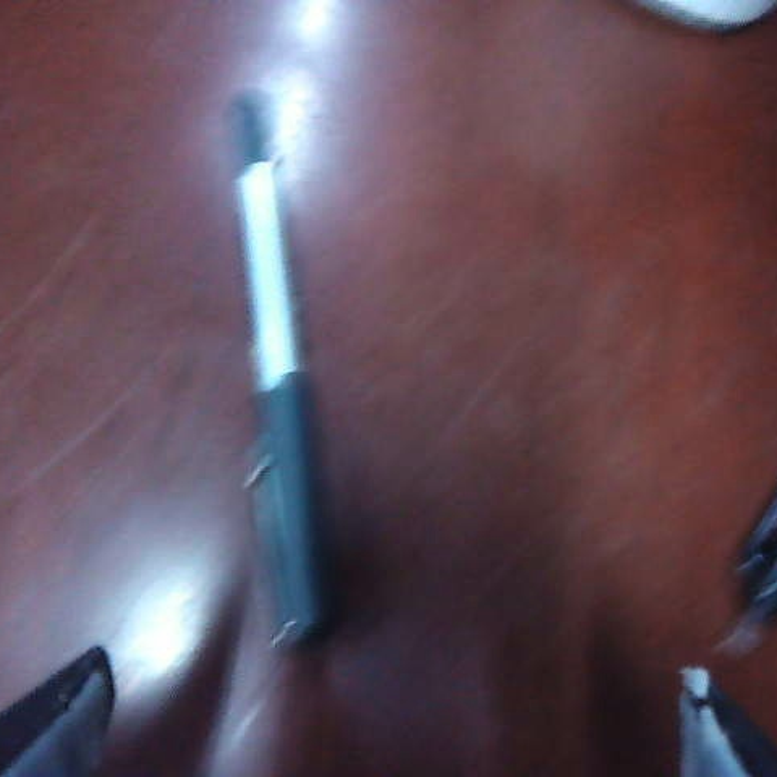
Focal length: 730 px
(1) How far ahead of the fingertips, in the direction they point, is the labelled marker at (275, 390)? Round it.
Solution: Approximately 9 cm
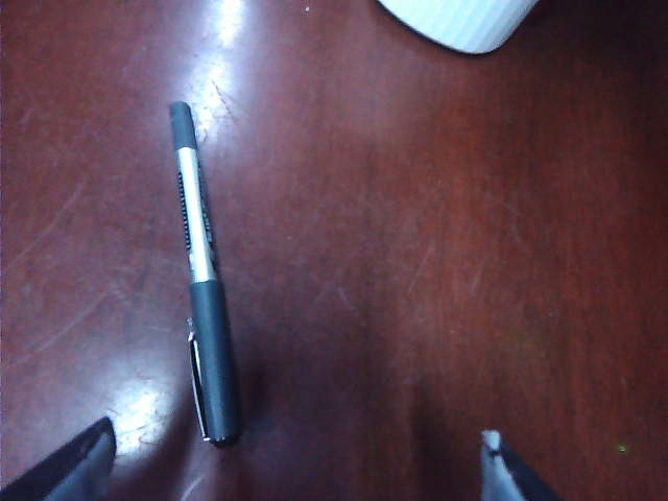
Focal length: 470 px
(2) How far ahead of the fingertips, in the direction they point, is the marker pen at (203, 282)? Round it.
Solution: Approximately 9 cm
